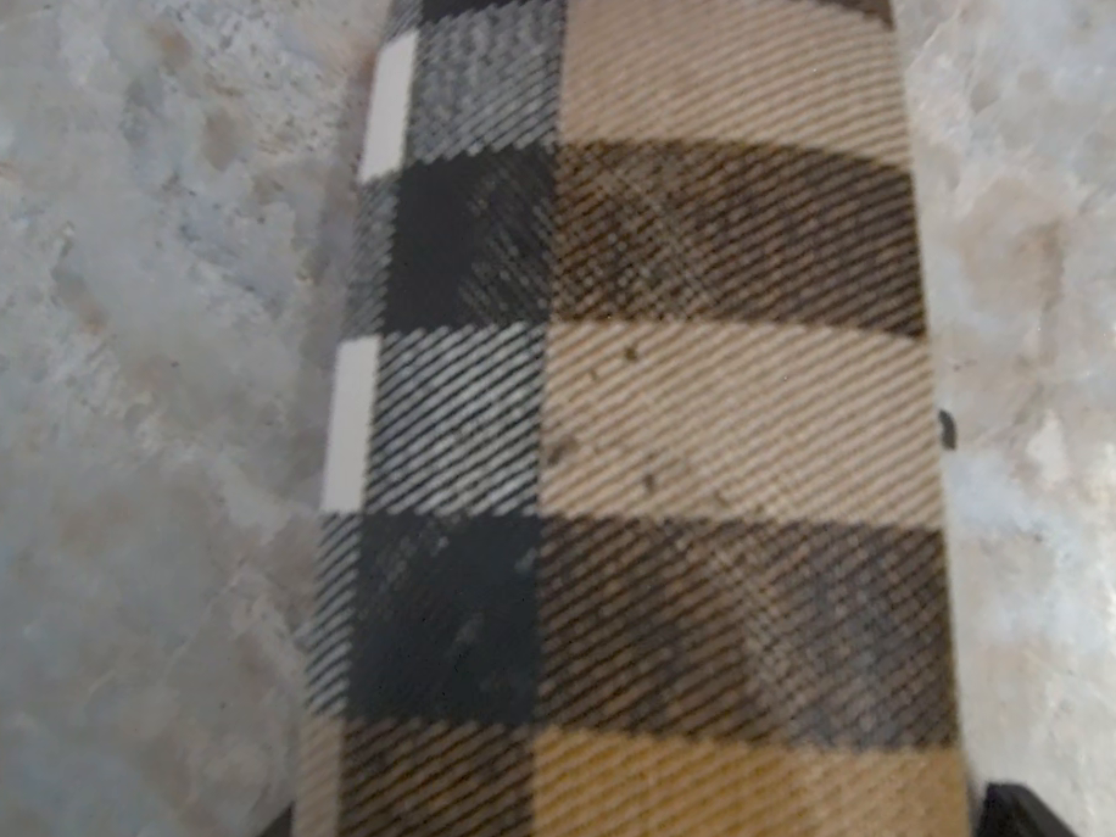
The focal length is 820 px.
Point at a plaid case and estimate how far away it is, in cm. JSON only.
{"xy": [632, 801], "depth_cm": 6.6}
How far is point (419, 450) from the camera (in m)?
0.076
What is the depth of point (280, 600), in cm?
10.7
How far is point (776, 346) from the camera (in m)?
0.076
